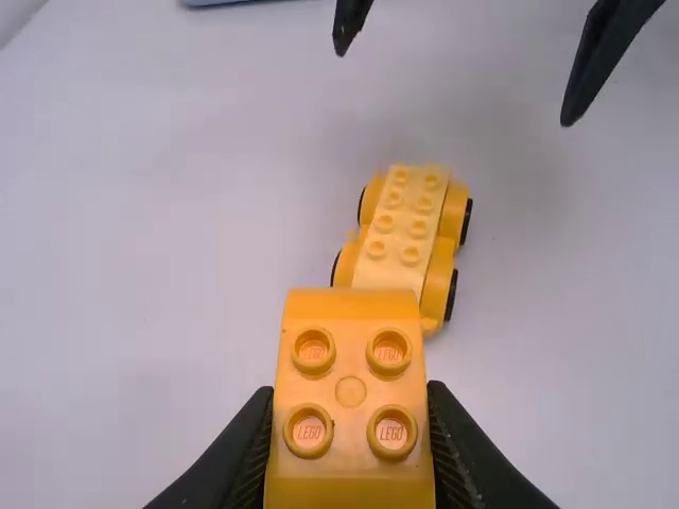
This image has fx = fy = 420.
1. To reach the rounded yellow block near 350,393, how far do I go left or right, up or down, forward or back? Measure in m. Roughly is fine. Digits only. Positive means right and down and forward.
[0.00, -0.01, 0.00]
